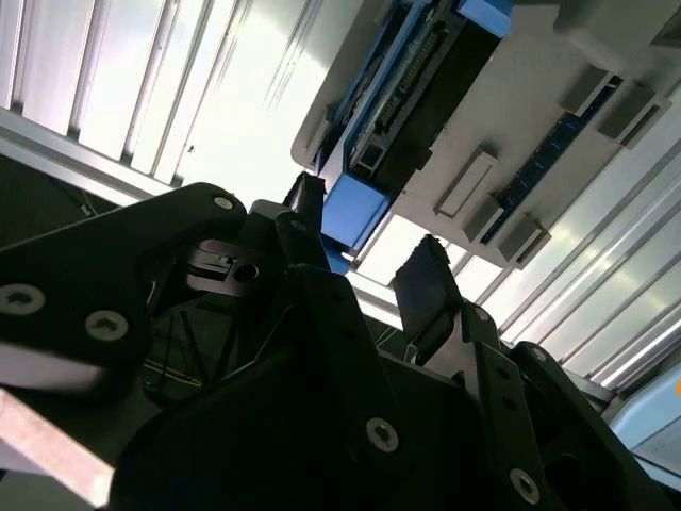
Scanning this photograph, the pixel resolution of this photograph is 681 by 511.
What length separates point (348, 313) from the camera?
0.09m

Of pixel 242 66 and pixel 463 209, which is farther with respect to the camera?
pixel 463 209

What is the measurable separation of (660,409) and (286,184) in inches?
16.30

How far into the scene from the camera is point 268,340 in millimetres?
94

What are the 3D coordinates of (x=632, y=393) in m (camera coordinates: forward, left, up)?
(0.423, -0.298, -0.142)

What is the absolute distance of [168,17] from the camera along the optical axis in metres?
0.27

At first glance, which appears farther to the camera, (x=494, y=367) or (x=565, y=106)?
(x=565, y=106)

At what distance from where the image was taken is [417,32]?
155 millimetres

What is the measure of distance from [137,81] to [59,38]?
5.3cm

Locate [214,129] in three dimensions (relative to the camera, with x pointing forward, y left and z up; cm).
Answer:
(30.6, 9.0, 9.0)

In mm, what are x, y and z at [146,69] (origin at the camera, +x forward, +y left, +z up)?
(285, 131, 125)

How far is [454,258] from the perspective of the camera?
360 mm

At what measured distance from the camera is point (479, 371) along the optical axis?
91mm

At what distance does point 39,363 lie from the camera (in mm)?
55

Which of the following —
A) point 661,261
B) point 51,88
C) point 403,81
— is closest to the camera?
point 403,81

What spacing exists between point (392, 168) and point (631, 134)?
214mm

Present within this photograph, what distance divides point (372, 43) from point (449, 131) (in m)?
0.08

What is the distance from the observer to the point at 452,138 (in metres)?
0.30

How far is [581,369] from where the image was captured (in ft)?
1.39

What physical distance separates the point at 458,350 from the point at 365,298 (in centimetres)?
27.8

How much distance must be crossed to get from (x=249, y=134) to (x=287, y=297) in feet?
0.80

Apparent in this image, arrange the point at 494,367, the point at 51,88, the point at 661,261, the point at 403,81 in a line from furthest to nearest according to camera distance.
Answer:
1. the point at 661,261
2. the point at 51,88
3. the point at 403,81
4. the point at 494,367

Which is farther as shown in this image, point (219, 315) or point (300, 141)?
point (219, 315)
